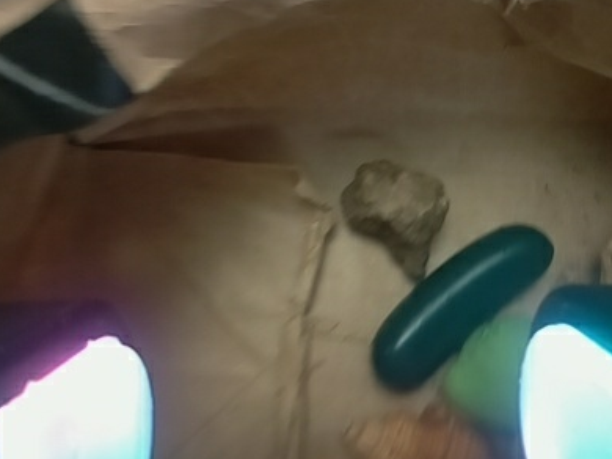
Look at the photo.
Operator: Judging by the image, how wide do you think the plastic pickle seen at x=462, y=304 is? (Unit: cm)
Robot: The plastic pickle seen at x=462, y=304: about 2.2 centimetres.
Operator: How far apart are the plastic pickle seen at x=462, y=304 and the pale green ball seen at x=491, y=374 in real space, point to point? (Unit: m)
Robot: Close to 0.023 metres.
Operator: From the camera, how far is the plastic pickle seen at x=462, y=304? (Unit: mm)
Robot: It's roughly 165 millimetres from the lens.
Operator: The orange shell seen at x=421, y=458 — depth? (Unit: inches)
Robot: The camera is 5.9 inches from the orange shell seen at x=421, y=458.
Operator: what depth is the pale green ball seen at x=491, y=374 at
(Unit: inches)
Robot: It's roughly 6.1 inches from the lens.
